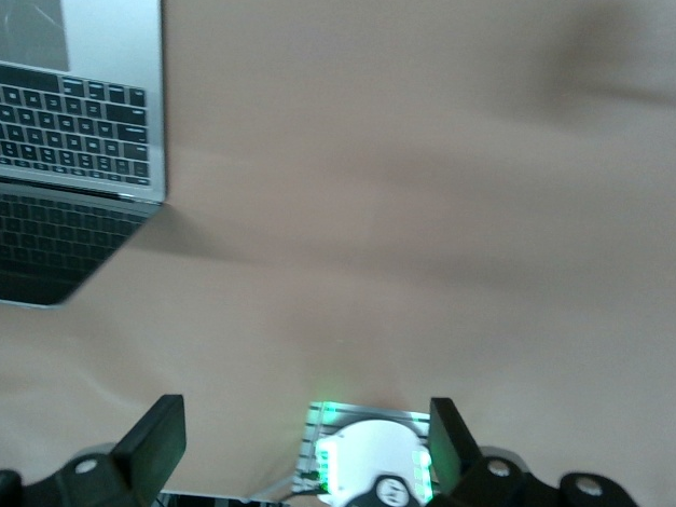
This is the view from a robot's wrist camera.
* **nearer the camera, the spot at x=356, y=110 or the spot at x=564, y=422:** the spot at x=356, y=110
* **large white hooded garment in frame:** no
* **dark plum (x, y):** dark plum not found
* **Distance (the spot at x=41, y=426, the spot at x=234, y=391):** 319 mm
